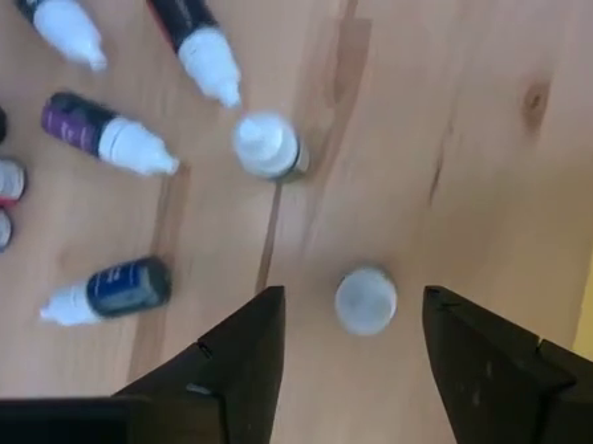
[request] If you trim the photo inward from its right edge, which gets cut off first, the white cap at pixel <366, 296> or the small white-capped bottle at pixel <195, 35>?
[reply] the white cap
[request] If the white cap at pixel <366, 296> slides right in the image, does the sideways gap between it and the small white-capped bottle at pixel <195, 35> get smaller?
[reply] no
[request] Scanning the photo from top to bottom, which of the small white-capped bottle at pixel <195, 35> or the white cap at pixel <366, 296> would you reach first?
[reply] the small white-capped bottle
